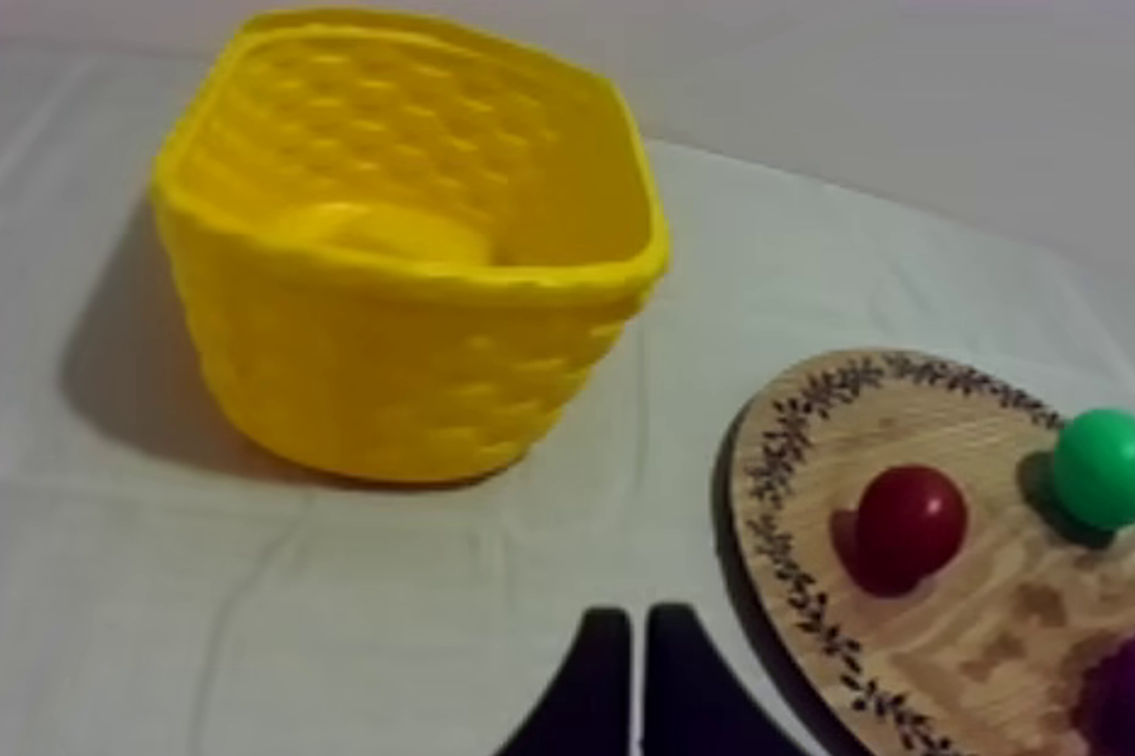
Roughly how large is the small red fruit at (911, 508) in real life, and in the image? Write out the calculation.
True size ≈ 5.2 cm
Endpoints: (911, 467), (911, 584)
Apparent size = 584 - 467 = 117 px
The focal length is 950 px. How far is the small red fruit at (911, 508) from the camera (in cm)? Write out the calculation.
Distance = focal length × true size / apparent size = 950 × 5.2 / 117 = 42.2 cm
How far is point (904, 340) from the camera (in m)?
0.59
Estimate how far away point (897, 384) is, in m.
0.52
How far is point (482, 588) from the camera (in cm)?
35.2
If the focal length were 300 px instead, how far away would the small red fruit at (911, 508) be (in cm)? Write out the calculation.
Distance = focal length × true size / apparent size = 300 × 5.2 / 117 = 13.3 cm
